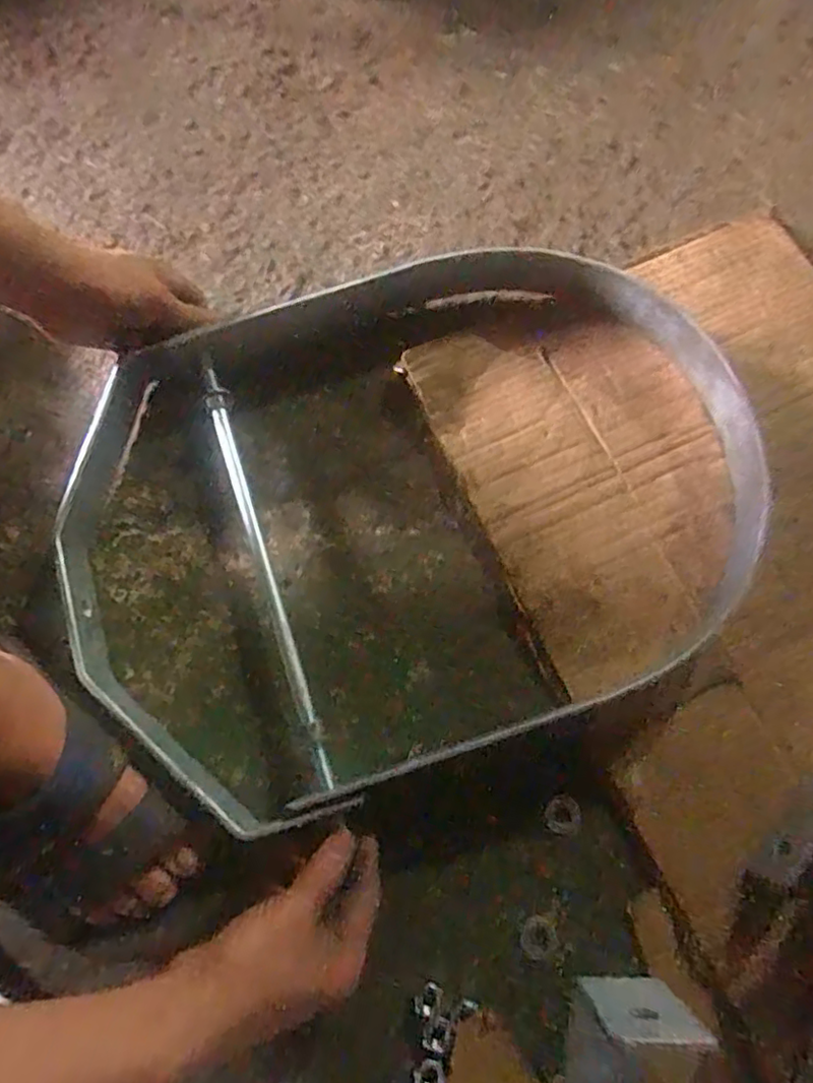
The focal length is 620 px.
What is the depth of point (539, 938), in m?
0.413
